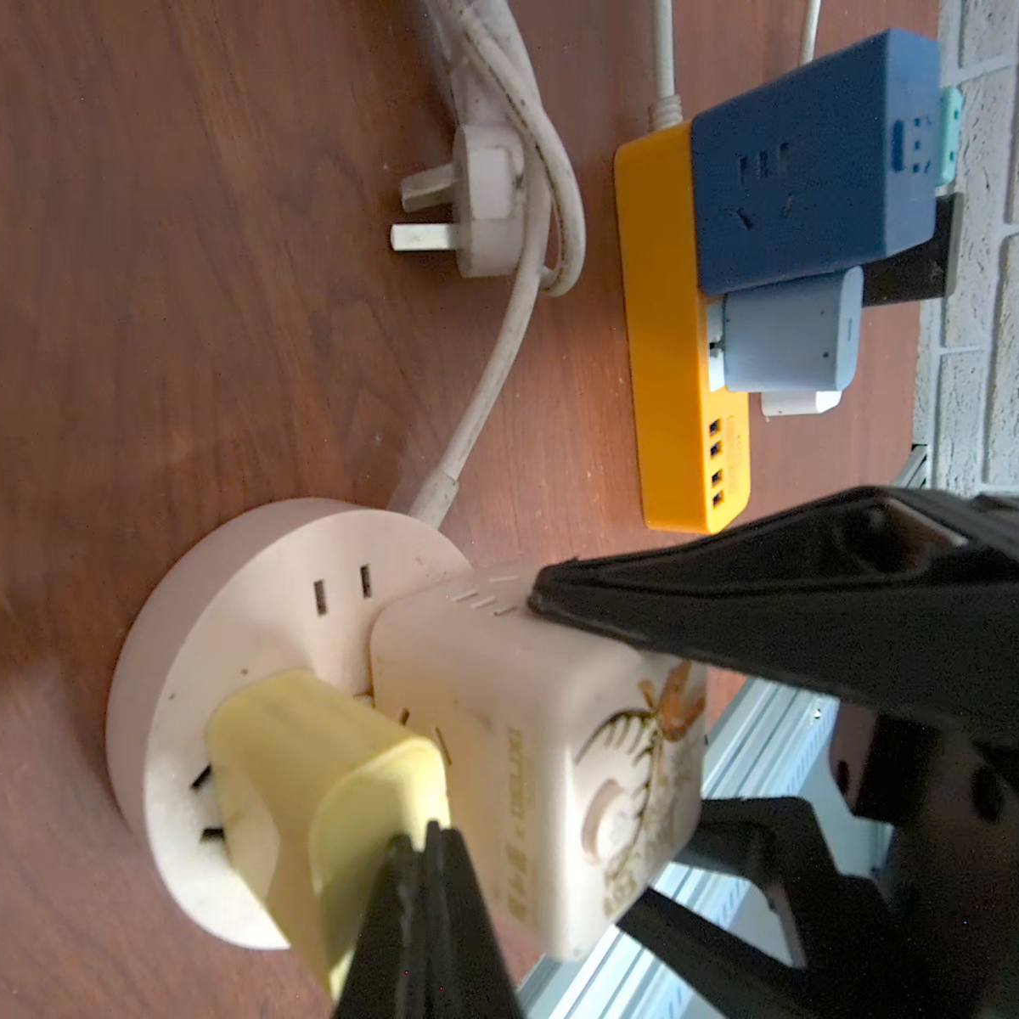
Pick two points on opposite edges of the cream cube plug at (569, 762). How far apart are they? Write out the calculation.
Physical size ≈ 8.3 cm
Edge pixels: (391, 604), (675, 855)
Size in the image = sqrt((675 - 391)^2 + (855 - 604)^2) = 379 px
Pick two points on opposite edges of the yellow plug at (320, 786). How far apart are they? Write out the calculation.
Physical size ≈ 3.8 cm
Edge pixels: (253, 891), (372, 706)
Size in the image = sqrt((372 - 253)^2 + (891 - 706)^2) = 220 px
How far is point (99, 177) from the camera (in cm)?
11.3
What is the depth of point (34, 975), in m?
0.124
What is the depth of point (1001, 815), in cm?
10.0
